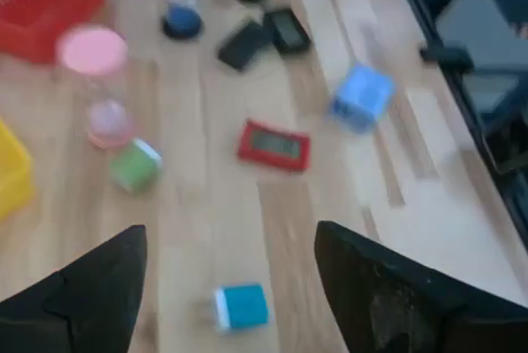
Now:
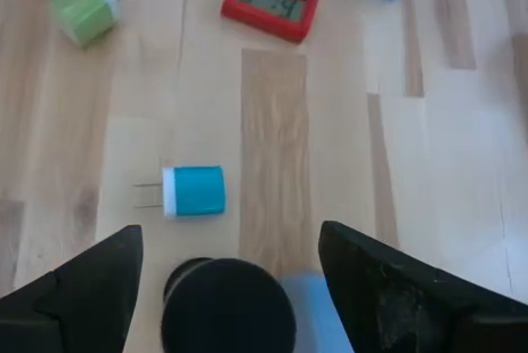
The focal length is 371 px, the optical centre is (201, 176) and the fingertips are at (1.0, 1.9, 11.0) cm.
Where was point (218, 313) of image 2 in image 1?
out of view
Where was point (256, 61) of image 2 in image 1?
[269, 191]
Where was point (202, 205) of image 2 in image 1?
[249, 317]
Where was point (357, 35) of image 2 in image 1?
[343, 162]
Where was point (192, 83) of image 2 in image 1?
[222, 215]
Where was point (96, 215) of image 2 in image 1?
[158, 335]
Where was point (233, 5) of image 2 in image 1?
[247, 150]
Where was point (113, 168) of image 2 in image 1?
[169, 294]
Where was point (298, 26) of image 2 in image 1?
[298, 161]
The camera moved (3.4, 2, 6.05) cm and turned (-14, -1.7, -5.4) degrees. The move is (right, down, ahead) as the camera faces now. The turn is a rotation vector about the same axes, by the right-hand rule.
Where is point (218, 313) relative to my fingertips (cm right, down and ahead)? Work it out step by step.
Match in image 1: out of view, so can't triangulate
Depth by eye ≈ 11.3 cm
Right of the camera = (x − centre x) × depth ÷ focal length = (218 − 201) × 11.3 ÷ 371 = 0.5 cm
Down from the camera = (y − centre y) × depth ÷ focal length = (313 − 176) × 11.3 ÷ 371 = 4.2 cm
Offset = (right, down, depth) − fingertips = (0.5, 4.2, 11.3) − (1.0, 1.9, 11.0) = (-0.5, 2.3, 0.3) cm
If I closed now, would that point be between the fingertips? no
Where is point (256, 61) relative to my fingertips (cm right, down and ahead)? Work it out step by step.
Match in image 1: (269, 191)
Lens distortion: small
Without the rotation = (269, 191) rotated by (14, 1.7, 5.4) degrees = (284, 106)
Parallax in y = 106 − 61 = 45 px
Pixels from centre = 106 − 176 = -70 px
Depth = (focal length × move down − pixels from centre × move ahead) ÷ parallax = (371 × 2 − (-70) × 6.05) ÷ 45 = (742 − (-423.5)) ÷ 45 = 1165.5 ÷ 45 = 25.9 cm
Right of the camera = (x − centre x) × depth ÷ focal length = (256 − 201) × 25.9 ÷ 371 = 3.8 cm
Down from the camera = (y − centre y) × depth ÷ focal length = (61 − 176) × 25.9 ÷ 371 = -8.0 cm
Offset = (right, down, depth) − fingertips = (3.8, -8.0, 25.9) − (1.0, 1.9, 11.0) = (2.8, -9.9, 14.9) cm
If I closed now, would that point be between the fingertips? no
